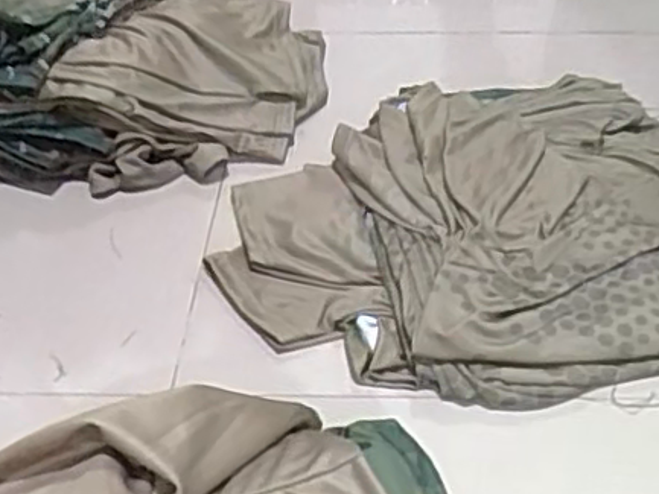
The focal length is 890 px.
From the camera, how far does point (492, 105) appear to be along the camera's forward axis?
0.932 m

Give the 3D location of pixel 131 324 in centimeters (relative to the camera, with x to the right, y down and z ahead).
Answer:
(-17.4, 6.9, 79.6)

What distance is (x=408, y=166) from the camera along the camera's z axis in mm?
857

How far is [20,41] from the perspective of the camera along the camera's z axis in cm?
89.9

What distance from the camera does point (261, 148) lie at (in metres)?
0.951

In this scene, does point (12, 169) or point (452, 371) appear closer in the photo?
point (452, 371)

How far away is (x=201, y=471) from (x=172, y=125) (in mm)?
526

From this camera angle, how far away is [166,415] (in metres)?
0.476

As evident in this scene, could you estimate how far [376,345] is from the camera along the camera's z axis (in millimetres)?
749

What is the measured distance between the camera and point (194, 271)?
32.75 inches

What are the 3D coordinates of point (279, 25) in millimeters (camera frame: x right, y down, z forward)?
(-59, -263, 1062)

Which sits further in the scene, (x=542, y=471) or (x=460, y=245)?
(x=460, y=245)

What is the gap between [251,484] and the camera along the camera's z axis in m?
0.477

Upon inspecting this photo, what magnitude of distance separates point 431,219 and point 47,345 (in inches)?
14.01

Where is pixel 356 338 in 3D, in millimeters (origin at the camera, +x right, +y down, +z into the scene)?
(23, 78, 758)

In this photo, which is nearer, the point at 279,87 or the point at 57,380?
the point at 57,380

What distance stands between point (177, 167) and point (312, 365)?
28.9cm

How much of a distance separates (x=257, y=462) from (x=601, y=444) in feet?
1.040

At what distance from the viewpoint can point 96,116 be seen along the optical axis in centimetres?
90.5

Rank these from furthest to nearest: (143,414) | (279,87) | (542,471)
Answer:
(279,87) > (542,471) > (143,414)

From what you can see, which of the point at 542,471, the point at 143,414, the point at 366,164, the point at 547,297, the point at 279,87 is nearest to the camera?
the point at 143,414

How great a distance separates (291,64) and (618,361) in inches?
19.76

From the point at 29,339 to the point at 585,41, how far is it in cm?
77.8
